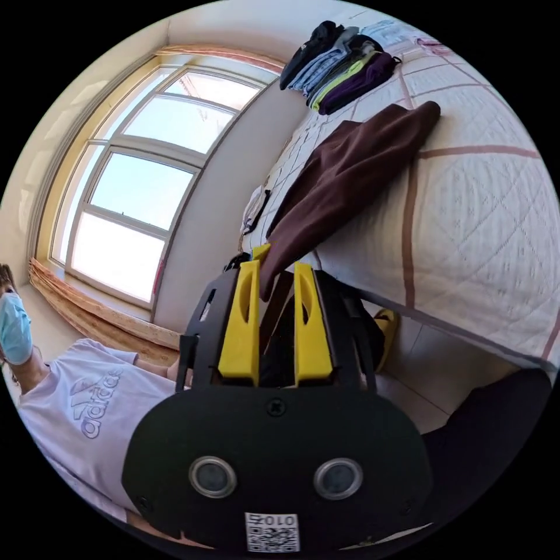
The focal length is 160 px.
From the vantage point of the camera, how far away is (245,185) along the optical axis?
3.592 feet

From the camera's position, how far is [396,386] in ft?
1.453

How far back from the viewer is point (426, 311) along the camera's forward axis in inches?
5.14

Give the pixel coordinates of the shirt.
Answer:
(350, 169)

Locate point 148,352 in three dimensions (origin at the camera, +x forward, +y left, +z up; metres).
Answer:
(0.911, 0.978, -0.488)

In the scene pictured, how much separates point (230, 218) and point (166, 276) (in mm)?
656

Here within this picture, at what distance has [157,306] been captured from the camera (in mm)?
1075

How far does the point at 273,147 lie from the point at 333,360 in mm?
1547

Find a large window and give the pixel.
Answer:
(139, 192)

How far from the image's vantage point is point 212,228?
1100 millimetres

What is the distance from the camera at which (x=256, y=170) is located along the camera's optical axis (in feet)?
3.558

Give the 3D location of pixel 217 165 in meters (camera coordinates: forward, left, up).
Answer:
(0.999, 0.490, 0.925)

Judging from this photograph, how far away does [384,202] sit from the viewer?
0.145 m

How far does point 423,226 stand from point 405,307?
0.096 metres

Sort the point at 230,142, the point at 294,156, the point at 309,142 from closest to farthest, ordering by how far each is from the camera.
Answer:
the point at 309,142, the point at 294,156, the point at 230,142

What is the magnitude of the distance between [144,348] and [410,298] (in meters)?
1.456

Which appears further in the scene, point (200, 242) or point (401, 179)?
point (200, 242)

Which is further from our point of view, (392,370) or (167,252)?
(167,252)

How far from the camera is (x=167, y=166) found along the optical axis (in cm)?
101.1

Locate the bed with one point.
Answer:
(479, 233)
